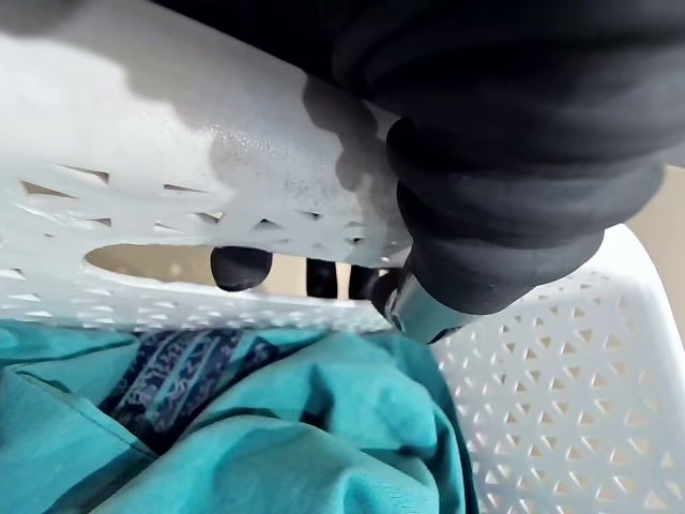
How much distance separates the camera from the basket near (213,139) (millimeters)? ~58 millimeters
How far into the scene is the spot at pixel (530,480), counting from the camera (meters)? ~0.153 meters
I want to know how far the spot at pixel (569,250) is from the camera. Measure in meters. ~0.062 meters
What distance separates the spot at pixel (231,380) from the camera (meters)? ~0.141 meters
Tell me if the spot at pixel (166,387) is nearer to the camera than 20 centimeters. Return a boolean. true
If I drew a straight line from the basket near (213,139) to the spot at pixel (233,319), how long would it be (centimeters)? ~10.0 centimeters
